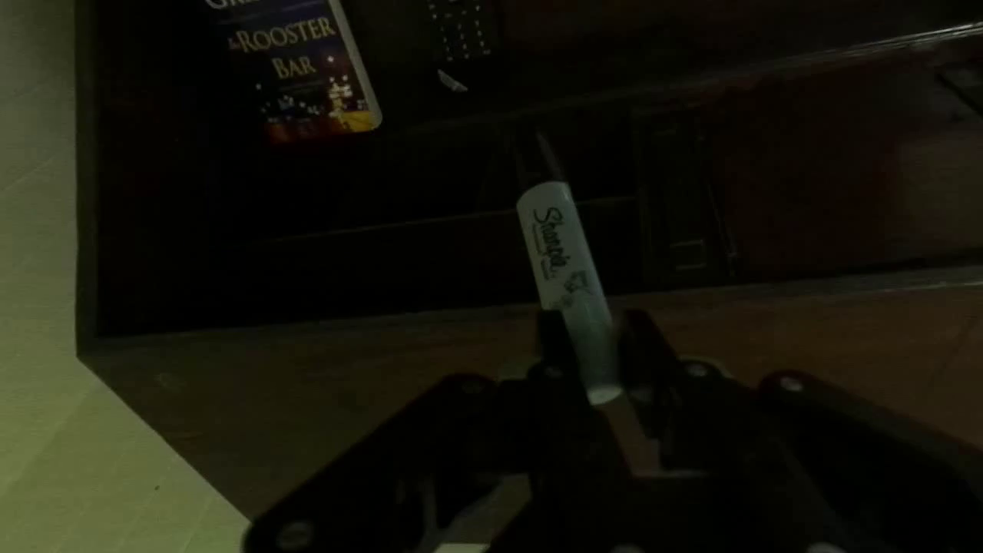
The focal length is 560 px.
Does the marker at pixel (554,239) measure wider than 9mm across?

yes

